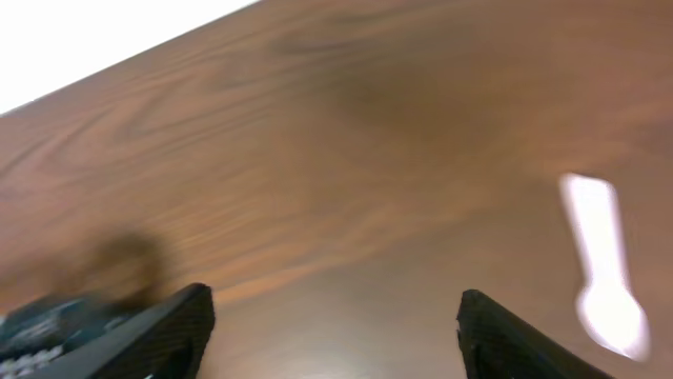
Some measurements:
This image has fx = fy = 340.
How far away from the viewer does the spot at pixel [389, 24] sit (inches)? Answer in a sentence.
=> The camera's distance to the spot at pixel [389, 24] comes out to 16.0 in.
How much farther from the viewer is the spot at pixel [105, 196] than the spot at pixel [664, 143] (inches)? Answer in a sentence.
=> From the viewpoint, the spot at pixel [105, 196] is farther than the spot at pixel [664, 143] by approximately 3.1 in.
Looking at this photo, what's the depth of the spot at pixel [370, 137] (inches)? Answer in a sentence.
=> The camera is separated from the spot at pixel [370, 137] by 14.9 in.
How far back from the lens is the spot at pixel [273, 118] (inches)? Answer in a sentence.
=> The camera sees the spot at pixel [273, 118] at a depth of 15.8 in.
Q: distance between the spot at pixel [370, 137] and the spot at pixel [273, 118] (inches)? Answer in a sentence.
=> Taking depth into account, the spot at pixel [370, 137] and the spot at pixel [273, 118] are 4.6 in apart.
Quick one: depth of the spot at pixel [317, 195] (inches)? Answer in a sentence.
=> The range from the camera to the spot at pixel [317, 195] is 14.7 in.
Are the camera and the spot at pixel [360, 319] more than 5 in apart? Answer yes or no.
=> Yes
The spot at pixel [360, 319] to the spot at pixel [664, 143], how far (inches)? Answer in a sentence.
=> The distance from the spot at pixel [360, 319] to the spot at pixel [664, 143] is 13.6 in.
